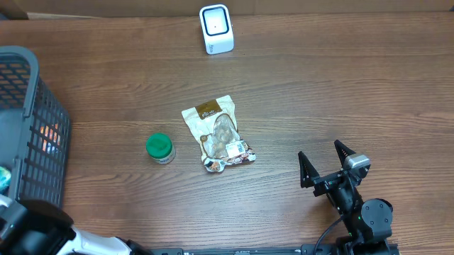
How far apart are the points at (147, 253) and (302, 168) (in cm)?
39.7
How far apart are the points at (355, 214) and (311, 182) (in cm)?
10.5
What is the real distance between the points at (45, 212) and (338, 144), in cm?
60.3
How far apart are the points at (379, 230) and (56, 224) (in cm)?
52.8
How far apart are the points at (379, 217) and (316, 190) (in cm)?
15.3
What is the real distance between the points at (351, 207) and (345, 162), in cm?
12.5
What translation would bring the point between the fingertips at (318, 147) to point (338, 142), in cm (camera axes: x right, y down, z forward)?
4.6, -1.3, 0.3
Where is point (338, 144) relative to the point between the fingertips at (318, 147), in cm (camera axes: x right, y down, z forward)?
4.7, -0.6, 0.4
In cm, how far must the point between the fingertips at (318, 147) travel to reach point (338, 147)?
4.9
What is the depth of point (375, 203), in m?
0.599
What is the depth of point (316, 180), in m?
0.677
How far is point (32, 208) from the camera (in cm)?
41.2
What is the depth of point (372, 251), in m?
0.632
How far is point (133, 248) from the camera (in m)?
0.696
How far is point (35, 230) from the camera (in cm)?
41.8
